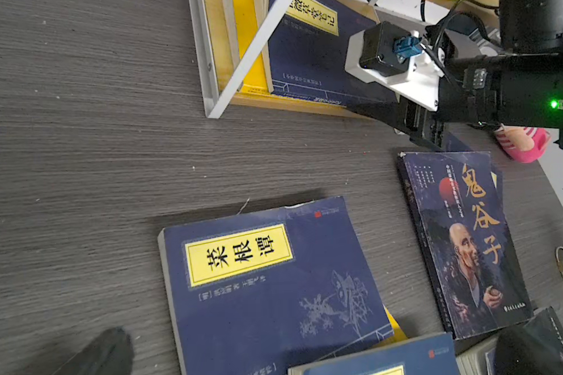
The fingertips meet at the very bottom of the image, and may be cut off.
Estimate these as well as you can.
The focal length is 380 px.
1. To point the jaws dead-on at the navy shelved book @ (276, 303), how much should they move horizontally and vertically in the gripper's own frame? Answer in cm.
left: 2.6 cm; down: 16.9 cm
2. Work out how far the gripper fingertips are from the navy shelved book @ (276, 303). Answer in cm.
about 23.5 cm
